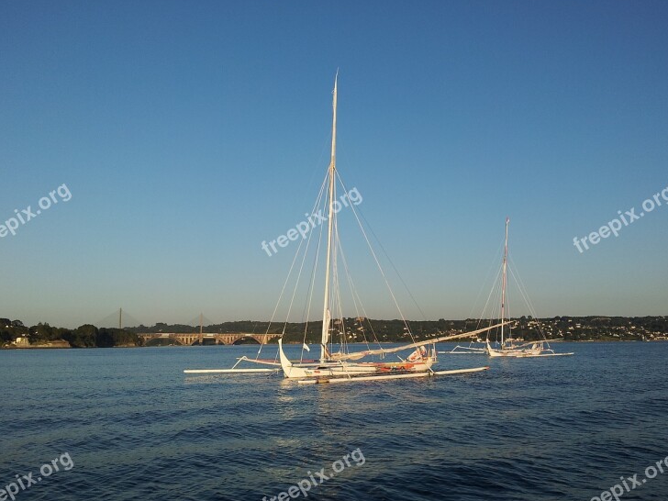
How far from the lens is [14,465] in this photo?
22.8 m

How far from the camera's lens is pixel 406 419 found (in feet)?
110

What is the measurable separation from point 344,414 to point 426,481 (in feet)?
52.9

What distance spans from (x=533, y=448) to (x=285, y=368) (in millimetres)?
29986

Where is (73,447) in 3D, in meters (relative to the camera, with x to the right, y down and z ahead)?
(-13.49, 10.24, 26.32)

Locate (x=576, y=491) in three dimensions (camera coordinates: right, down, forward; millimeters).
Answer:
(9136, 9085, 18985)

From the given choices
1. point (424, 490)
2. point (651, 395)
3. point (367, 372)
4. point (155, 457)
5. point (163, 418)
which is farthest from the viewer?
point (367, 372)

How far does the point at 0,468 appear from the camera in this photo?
73.6 ft

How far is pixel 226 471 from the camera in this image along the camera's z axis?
2184cm

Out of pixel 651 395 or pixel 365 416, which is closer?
pixel 365 416

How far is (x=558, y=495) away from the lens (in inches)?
727

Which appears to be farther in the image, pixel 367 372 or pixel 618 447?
pixel 367 372

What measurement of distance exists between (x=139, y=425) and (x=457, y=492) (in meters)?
21.8

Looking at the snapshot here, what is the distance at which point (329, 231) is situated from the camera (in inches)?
2145

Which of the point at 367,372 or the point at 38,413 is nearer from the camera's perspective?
the point at 38,413

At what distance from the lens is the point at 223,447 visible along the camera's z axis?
26281 millimetres

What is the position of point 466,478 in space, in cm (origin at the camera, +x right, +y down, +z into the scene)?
(541, 931, 2058)

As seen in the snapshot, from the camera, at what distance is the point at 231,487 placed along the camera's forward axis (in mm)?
19604

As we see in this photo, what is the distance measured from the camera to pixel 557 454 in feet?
79.7

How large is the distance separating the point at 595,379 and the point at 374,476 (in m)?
50.9

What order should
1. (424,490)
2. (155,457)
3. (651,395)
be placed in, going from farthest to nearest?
(651,395), (155,457), (424,490)

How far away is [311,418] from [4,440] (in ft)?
58.6

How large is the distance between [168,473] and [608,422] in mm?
27220
